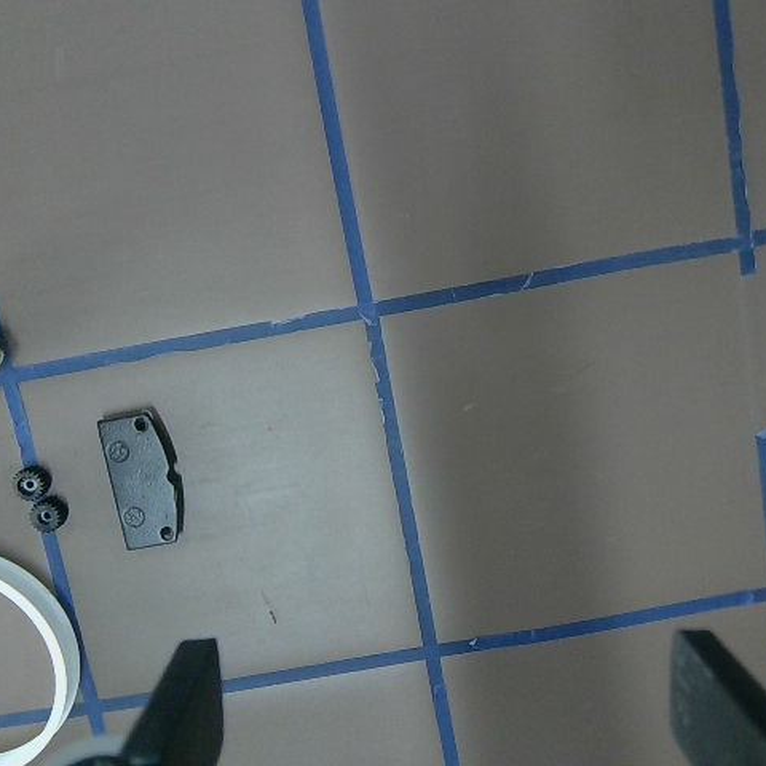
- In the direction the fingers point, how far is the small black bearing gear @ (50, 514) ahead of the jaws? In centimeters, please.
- 32.5 centimeters
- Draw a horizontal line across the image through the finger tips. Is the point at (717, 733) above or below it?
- below
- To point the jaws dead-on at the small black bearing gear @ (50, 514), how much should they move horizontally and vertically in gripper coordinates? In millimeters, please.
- 236 millimeters left, 66 millimeters down
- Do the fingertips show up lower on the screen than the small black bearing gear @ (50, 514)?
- yes
